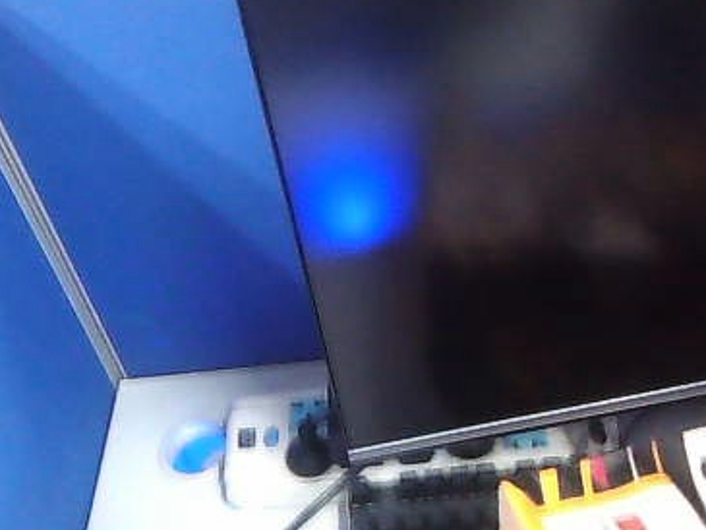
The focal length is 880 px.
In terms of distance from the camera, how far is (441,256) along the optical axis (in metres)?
0.475

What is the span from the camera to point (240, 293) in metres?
0.760

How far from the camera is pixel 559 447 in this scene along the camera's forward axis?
67.9 centimetres

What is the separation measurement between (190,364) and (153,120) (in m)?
0.282

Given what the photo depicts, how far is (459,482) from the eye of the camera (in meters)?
0.668

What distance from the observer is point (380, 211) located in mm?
448

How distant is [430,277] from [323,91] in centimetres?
13.2

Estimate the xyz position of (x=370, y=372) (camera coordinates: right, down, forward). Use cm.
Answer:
(1.0, 6.4, 52.2)

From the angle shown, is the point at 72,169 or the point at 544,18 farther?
the point at 72,169

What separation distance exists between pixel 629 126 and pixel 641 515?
19.2 centimetres

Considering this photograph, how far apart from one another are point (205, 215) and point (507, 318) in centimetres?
28.5

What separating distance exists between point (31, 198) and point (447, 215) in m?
0.370

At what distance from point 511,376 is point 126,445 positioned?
0.397 m

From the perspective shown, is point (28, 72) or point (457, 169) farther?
point (28, 72)

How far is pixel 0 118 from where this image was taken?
62.4 centimetres

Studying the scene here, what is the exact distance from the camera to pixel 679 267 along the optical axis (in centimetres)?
51.3

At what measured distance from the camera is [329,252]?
458 millimetres

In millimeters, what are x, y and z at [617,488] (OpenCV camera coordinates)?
(134, 114, 463)

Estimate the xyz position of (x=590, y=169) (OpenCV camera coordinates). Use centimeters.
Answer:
(11.9, -4.8, 46.0)

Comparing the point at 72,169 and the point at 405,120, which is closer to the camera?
the point at 405,120

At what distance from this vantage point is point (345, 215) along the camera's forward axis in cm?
44.5
